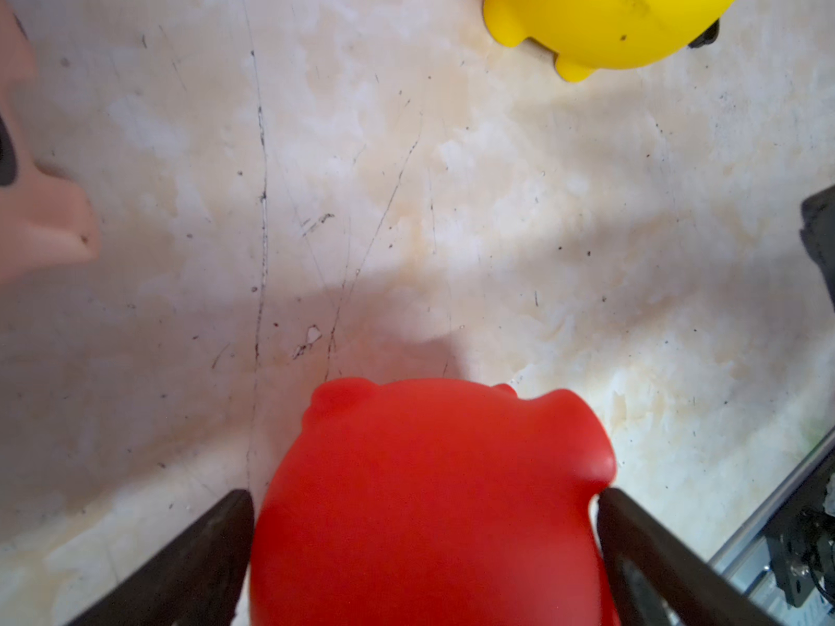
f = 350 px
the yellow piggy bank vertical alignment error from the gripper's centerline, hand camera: 120 mm up.
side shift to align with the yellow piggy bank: 80 mm right.
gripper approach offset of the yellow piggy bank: 131 mm.
